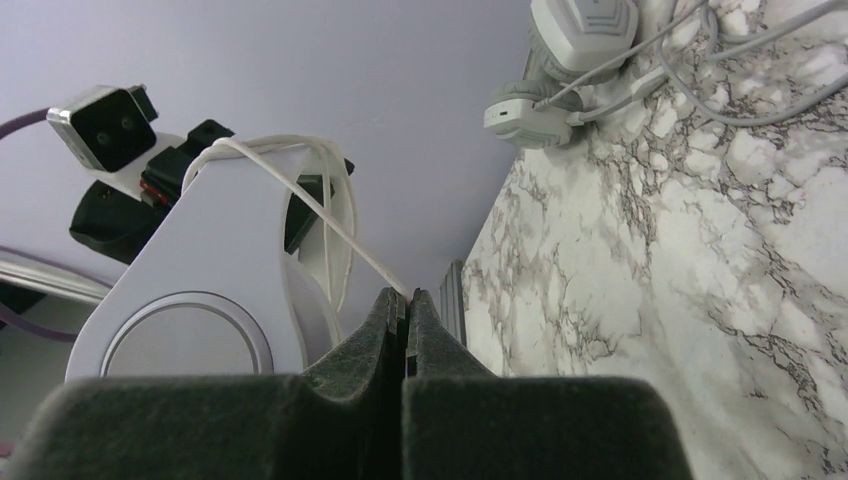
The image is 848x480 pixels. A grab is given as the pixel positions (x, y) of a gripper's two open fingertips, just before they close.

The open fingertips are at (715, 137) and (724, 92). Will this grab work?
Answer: No

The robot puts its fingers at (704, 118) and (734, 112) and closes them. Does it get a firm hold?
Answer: No

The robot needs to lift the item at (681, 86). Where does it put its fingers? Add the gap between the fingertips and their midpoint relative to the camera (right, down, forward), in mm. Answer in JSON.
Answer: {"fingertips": [[701, 134], [731, 90]], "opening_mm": 28, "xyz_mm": [175, -78, 259]}

